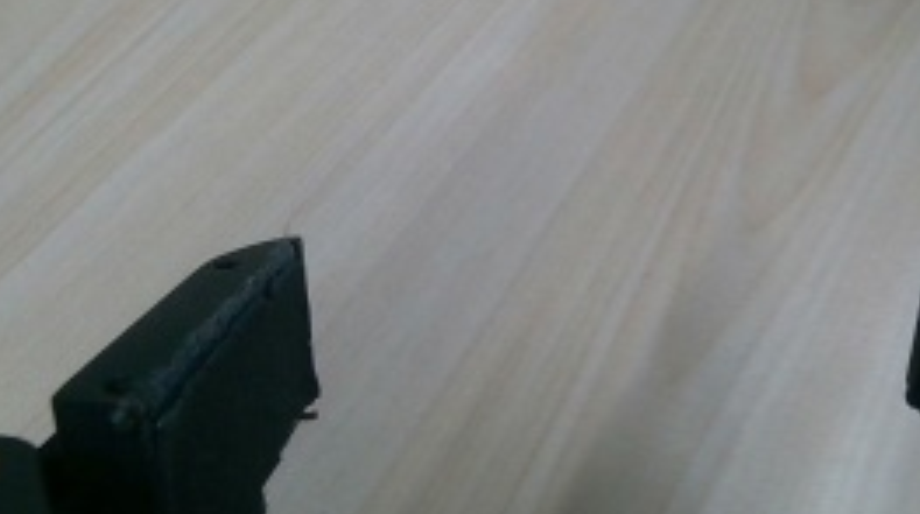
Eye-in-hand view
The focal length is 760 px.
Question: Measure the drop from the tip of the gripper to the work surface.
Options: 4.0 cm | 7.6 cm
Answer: 4.0 cm

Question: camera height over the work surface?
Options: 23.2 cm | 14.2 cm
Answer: 14.2 cm

